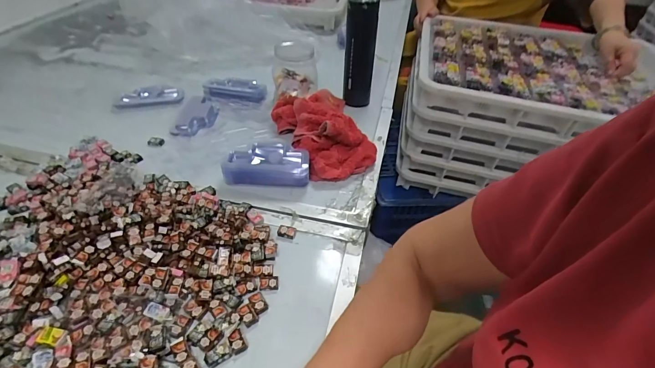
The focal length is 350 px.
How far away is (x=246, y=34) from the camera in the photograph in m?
0.868

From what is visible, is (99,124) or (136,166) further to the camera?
(99,124)

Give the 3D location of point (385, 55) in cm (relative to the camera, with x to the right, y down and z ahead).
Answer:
(15.8, -35.2, 94.9)

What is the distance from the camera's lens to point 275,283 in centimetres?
45.3

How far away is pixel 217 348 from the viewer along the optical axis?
1.289 ft

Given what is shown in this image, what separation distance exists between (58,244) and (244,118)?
1.244 ft

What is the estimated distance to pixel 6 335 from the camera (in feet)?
1.253

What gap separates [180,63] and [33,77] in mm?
319

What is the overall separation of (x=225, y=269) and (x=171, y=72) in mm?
656

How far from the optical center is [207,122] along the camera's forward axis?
69.4 cm

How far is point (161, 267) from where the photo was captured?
435mm

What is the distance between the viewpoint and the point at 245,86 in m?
0.772

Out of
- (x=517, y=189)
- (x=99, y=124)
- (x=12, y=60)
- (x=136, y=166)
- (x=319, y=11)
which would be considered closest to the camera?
(x=517, y=189)

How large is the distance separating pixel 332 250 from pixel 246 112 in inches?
14.70

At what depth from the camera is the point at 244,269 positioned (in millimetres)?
460

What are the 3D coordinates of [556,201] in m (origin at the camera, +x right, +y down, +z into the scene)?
(0.153, 0.012, 0.231)

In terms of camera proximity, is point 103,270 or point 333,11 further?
point 333,11

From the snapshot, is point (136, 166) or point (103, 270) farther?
point (136, 166)

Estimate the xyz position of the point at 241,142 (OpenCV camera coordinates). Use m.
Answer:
(-0.163, -0.078, 0.657)

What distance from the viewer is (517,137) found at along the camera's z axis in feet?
2.448

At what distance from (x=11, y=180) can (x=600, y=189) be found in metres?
0.773

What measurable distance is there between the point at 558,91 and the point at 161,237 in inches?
31.84

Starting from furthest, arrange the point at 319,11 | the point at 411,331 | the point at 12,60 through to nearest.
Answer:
the point at 319,11, the point at 12,60, the point at 411,331
